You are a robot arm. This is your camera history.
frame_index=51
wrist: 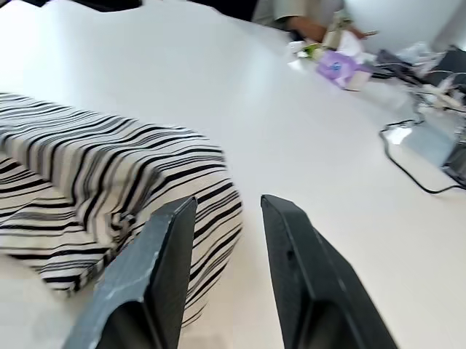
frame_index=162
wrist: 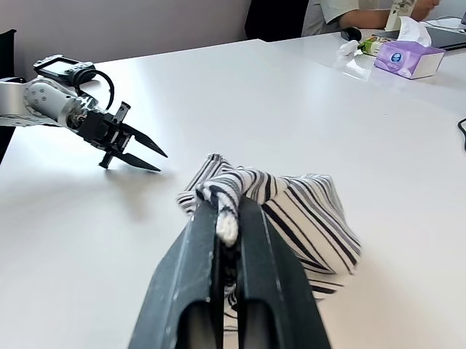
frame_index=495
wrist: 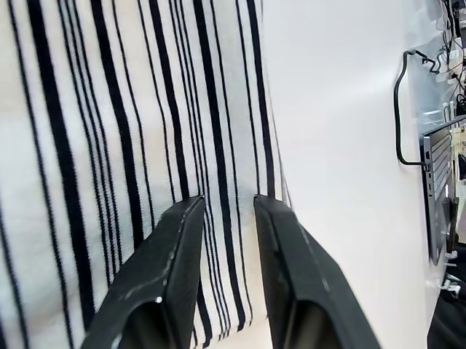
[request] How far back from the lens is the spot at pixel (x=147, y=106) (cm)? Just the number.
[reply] 8.6
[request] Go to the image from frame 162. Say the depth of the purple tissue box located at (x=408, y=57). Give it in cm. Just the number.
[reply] 56.5
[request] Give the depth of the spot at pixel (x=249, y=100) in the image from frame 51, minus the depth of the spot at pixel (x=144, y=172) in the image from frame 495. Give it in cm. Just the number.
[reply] 32.2
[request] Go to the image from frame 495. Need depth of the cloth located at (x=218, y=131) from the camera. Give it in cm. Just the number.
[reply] 10.6
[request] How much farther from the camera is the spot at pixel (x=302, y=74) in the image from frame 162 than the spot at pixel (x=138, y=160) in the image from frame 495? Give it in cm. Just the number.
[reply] 53.6
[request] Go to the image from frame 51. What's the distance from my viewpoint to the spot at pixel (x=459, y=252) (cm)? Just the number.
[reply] 30.9
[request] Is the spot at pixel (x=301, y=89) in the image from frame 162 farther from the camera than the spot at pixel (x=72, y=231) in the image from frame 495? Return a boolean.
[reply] True
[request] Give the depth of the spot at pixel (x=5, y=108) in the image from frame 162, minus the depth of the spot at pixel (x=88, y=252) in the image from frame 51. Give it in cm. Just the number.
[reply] 15.3
